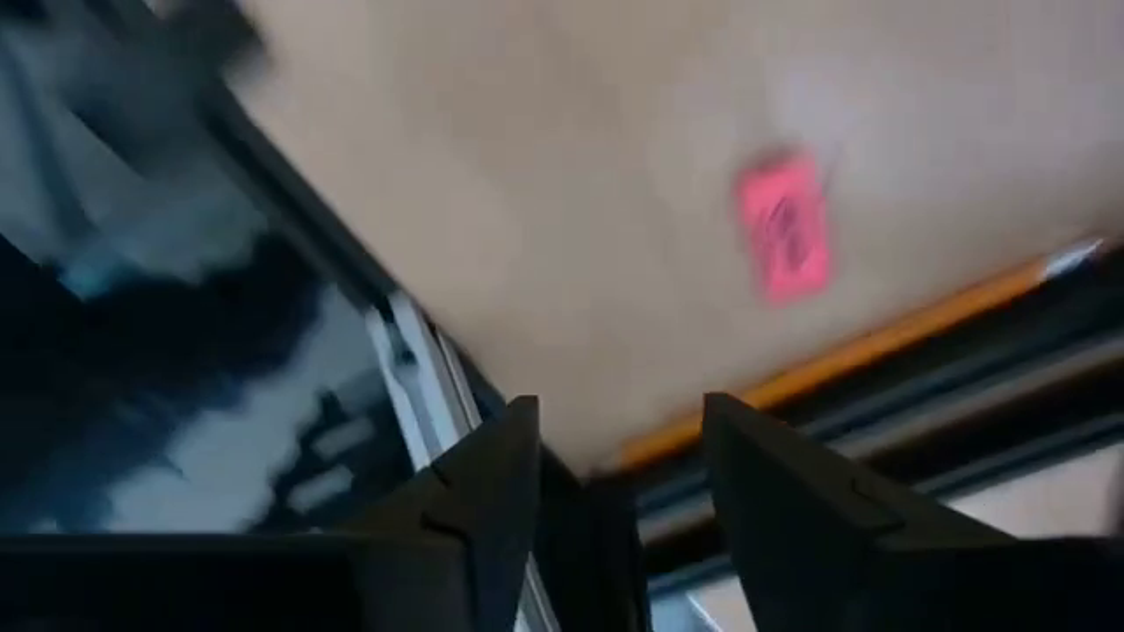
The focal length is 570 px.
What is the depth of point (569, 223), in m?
0.183
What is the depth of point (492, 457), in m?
0.076
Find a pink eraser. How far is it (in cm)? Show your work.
Position in the image: (782, 223)
Edge pixels: (748, 236), (826, 212)
Span in pixels = √((826 - 748)² + (236 - 212)²) = 82 px
Real span ≈ 2.6 cm
Depth = focal length × real span / span in pixels = 570 × 2.6 / 82 = 18.1 cm
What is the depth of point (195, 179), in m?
0.170
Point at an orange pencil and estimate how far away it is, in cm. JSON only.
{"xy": [912, 336], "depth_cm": 20.6}
